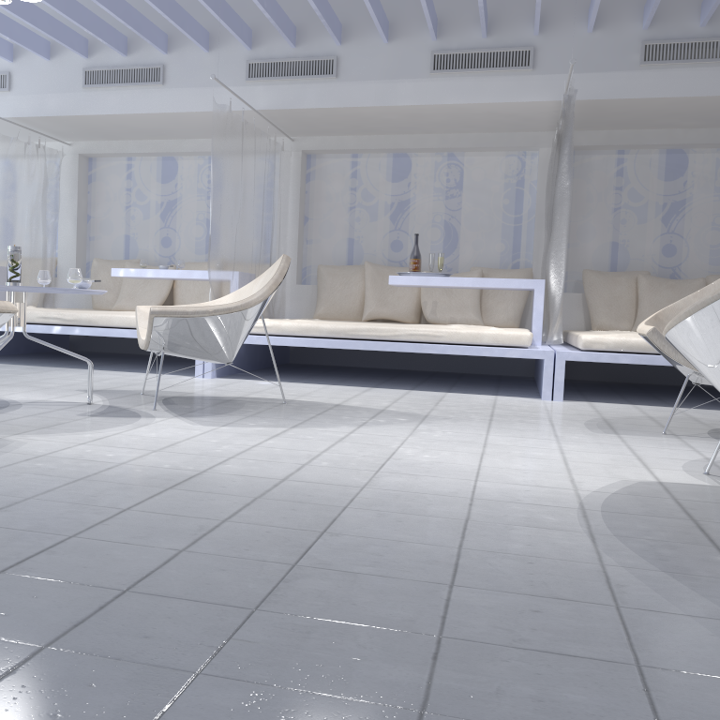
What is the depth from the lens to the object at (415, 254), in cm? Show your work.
Edges: (416, 233), (415, 272)
Real size across the view: about 28.3 cm
Size in the image = sqrt((416 - 415)^2 + (272 - 233)^2) = 39 px
Focal length: about 830 px
Depth = focal length * real size / size in the image = 830 * 28.3 / 39 = 602.3 cm
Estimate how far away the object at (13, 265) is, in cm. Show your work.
Edges: (14, 245), (13, 285)
Real size across the view: about 18.2 cm
Size in the image = sqrt((14 - 13)^2 + (285 - 245)^2) = 40 px
Depth = focal length * real size / size in the image = 830 * 18.2 / 40 = 377.6 cm
